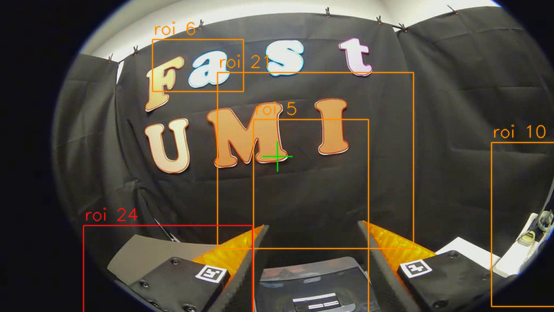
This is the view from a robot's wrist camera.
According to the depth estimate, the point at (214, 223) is 103 cm from the camera.
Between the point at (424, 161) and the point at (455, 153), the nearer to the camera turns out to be the point at (455, 153).
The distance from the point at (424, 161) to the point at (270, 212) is 99 cm.
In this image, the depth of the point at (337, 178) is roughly 93 cm.
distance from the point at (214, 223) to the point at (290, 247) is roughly 52 cm
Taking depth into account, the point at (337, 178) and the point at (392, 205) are 44 cm apart.
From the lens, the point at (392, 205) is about 92 cm away.
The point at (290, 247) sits 104 cm from the camera.
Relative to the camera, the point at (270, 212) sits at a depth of 98 cm.
